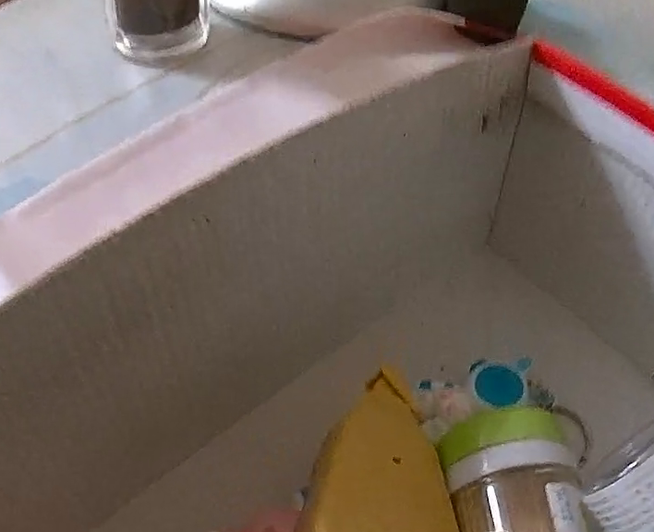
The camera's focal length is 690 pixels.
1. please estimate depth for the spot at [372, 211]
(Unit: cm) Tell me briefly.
I'd say 23.3 cm.
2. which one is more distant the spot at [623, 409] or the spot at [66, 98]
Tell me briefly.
The spot at [66, 98] sits farther back.
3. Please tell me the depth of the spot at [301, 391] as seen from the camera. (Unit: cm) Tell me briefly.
The spot at [301, 391] sits about 25.4 cm away.
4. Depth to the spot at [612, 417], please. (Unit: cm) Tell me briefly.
Roughly 25.2 cm from the viewpoint.
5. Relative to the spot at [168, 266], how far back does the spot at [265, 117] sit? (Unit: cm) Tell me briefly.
The gap is 18.7 cm.
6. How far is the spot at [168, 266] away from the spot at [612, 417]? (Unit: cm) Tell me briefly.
Estimated: 18.0 cm.
